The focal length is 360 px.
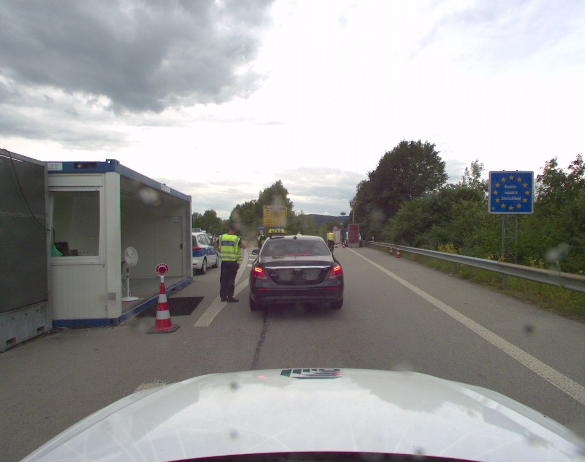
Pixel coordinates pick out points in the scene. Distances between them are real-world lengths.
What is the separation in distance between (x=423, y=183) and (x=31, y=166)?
38.5 meters

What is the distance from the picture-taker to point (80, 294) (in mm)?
6333

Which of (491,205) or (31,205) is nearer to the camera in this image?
(31,205)

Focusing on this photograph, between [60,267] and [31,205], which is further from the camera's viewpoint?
[60,267]

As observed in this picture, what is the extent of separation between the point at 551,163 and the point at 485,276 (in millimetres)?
5702

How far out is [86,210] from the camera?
32.6 ft

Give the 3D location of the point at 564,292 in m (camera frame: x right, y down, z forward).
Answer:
(5.31, 1.19, 6.92)

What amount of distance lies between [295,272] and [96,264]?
11.1 ft

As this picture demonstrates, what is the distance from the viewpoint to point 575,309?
6362mm

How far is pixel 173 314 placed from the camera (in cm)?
598

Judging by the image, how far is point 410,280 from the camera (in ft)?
36.7

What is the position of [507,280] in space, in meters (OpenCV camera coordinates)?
(5.71, 1.29, 9.44)

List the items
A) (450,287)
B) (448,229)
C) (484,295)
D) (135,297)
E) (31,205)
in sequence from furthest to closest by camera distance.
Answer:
(448,229) → (450,287) → (484,295) → (135,297) → (31,205)

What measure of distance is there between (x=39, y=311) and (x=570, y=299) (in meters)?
9.52

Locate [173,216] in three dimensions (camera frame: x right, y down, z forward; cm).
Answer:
(-389, -47, 1225)

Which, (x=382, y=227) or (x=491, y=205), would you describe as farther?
(x=382, y=227)

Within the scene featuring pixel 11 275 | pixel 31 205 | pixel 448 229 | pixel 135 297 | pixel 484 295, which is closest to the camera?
pixel 11 275

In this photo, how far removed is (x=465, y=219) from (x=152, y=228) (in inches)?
589

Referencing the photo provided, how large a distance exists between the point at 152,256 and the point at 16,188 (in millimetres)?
6967

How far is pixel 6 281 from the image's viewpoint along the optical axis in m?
5.18

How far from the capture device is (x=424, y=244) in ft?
65.4

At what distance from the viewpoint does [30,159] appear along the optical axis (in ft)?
18.6

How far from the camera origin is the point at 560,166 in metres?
15.1
